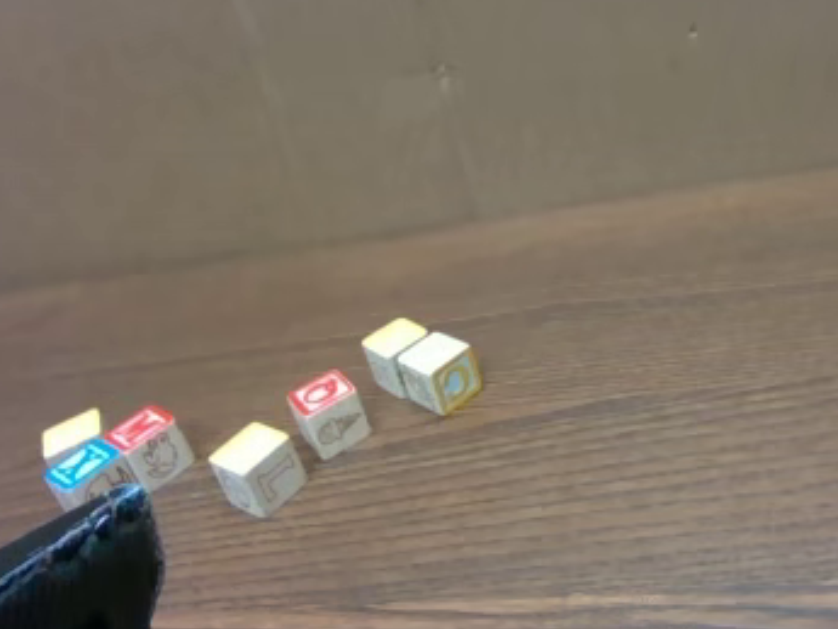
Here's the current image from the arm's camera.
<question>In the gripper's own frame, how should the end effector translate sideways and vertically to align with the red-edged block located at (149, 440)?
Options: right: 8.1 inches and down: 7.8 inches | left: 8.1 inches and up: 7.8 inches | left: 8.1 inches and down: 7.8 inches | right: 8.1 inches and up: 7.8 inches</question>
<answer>left: 8.1 inches and down: 7.8 inches</answer>
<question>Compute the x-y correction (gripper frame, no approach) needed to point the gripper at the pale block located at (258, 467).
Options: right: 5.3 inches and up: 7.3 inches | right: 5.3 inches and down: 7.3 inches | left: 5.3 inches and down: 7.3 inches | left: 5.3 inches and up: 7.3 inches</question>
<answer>left: 5.3 inches and down: 7.3 inches</answer>
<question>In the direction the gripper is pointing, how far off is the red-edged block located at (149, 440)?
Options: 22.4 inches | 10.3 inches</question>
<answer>10.3 inches</answer>
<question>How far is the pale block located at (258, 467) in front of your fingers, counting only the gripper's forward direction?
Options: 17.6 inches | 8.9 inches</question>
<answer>8.9 inches</answer>
